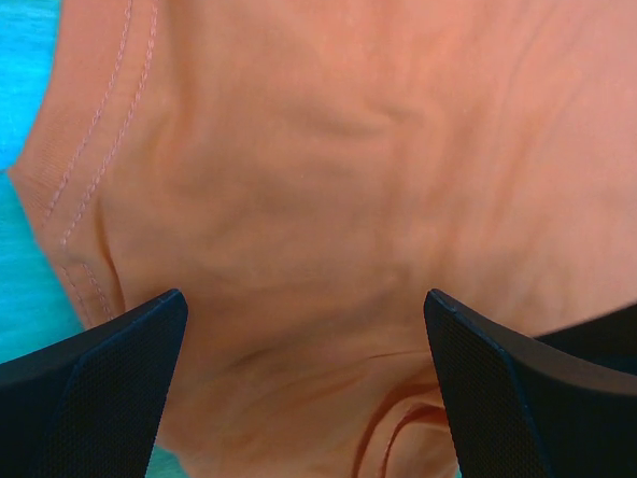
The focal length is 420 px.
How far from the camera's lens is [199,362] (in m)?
0.167

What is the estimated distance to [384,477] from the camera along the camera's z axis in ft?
0.690

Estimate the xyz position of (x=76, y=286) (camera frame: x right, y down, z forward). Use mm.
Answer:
(-85, 17, 147)

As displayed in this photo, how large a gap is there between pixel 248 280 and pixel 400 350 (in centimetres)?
8.6

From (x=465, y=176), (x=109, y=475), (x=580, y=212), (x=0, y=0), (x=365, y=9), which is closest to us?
(x=109, y=475)

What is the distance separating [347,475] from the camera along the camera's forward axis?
202 millimetres

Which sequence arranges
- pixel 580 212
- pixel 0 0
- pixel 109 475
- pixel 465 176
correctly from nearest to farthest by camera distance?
pixel 109 475 → pixel 0 0 → pixel 465 176 → pixel 580 212

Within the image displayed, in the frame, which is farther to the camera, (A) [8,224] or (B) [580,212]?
(B) [580,212]

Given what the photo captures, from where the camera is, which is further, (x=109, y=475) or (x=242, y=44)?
(x=242, y=44)

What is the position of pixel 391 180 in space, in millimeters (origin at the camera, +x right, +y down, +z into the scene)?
(33, -26, 189)

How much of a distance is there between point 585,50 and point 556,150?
5.5 centimetres

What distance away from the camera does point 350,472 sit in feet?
0.665

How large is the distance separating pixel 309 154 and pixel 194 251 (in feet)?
0.196

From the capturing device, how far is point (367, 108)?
18.0cm

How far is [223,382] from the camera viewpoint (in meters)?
0.172

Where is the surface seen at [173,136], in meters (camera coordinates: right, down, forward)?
(-0.052, -0.037, 0.152)

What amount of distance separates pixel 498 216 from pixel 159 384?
6.97 inches

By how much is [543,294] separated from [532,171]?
7.1 centimetres

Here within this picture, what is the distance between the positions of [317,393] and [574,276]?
0.169m

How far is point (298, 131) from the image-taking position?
17.0 cm

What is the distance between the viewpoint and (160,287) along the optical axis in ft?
0.517

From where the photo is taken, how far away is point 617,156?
0.806ft

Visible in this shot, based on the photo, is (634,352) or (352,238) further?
(352,238)
